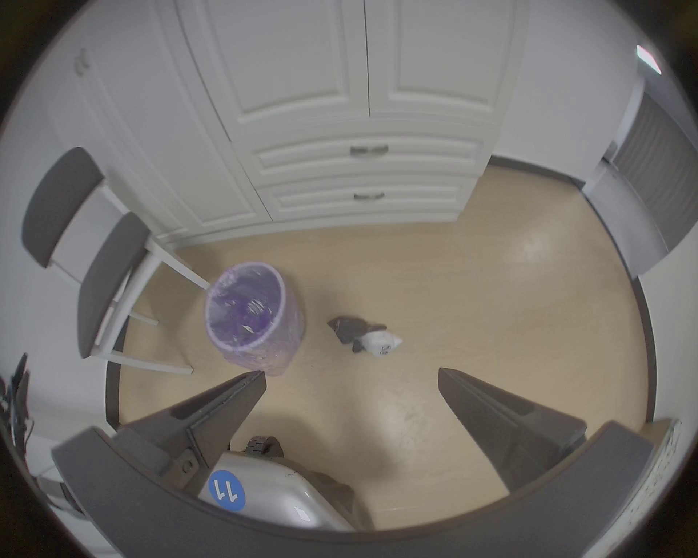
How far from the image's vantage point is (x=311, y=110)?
37.2 centimetres

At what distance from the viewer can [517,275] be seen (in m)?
0.630

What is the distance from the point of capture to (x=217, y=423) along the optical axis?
0.048 meters

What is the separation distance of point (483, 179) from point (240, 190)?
1285mm

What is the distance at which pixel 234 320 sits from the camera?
0.468 metres

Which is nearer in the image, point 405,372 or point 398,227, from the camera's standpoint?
point 405,372

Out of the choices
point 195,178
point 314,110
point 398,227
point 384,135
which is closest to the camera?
point 314,110

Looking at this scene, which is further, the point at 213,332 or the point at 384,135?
the point at 384,135

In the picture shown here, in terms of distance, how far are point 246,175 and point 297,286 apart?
1.408ft

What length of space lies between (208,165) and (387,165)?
58.0cm

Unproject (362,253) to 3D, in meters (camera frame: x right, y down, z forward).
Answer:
(0.057, -0.103, 0.729)

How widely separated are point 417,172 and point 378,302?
45.3 centimetres

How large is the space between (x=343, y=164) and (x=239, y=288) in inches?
18.79

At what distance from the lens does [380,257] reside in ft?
2.338

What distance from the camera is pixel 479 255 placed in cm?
68.3

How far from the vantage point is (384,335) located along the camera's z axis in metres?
0.516

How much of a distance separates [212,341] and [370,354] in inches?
17.42

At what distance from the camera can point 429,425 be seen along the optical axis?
450 millimetres

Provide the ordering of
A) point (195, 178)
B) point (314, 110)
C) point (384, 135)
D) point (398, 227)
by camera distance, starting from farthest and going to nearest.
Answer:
point (398, 227) > point (195, 178) > point (384, 135) > point (314, 110)

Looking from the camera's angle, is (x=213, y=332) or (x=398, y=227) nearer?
(x=213, y=332)

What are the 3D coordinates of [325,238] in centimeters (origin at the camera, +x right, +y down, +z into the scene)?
(-9.7, -17.3, 77.7)

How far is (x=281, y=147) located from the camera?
45.7cm

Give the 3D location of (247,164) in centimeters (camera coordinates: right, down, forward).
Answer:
(-31.9, -36.2, 49.3)
